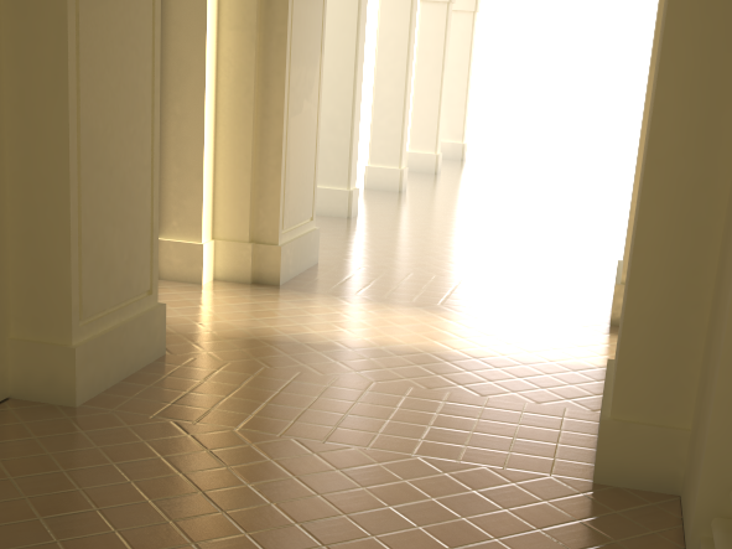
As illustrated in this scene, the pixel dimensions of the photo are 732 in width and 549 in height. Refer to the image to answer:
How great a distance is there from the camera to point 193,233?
37.6ft

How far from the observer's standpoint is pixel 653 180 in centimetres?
630

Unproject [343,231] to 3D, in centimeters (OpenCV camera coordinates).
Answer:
(-31, -60, 1559)

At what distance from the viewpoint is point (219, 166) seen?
11.6 m

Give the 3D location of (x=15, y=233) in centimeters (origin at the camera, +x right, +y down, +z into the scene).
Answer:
(-233, -26, 733)

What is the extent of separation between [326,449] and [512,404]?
181 centimetres

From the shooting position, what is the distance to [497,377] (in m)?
8.81

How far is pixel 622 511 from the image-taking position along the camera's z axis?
623 centimetres

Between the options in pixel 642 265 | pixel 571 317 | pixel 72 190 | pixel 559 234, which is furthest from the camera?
pixel 559 234

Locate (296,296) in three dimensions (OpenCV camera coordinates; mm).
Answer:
(-713, 238, 11233)

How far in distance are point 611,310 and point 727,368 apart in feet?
20.6

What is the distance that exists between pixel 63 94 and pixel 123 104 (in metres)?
0.78

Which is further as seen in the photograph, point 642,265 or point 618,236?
point 618,236

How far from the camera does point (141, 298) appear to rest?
8.46 metres

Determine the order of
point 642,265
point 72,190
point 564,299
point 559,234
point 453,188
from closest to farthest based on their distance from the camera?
1. point 642,265
2. point 72,190
3. point 564,299
4. point 559,234
5. point 453,188

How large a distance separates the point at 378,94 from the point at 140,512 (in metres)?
15.3

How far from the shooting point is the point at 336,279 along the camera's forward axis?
1223cm

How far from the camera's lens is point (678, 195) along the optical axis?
20.6 ft

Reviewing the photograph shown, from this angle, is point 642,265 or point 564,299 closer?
point 642,265

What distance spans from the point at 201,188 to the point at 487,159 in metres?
18.1

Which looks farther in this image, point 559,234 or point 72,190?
point 559,234

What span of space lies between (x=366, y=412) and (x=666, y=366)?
2.24 metres

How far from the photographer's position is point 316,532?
5683 mm
